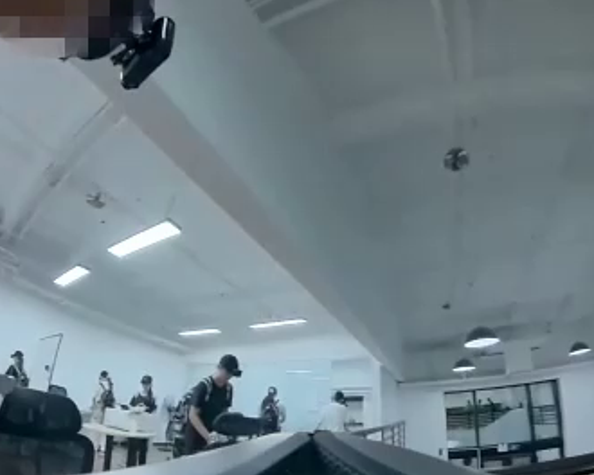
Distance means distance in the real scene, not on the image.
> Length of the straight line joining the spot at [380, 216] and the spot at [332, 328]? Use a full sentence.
The direct distance between the spot at [380, 216] and the spot at [332, 328] works out to 9.6 ft.
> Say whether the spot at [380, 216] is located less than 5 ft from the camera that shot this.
Nope
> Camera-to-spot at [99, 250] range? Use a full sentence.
Measured from the camera, the spot at [99, 250] is 14.2 ft away.
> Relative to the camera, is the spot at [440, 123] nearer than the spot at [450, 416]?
Yep
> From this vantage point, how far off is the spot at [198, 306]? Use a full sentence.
From where the picture was taken, the spot at [198, 306] is about 19.5 ft away.
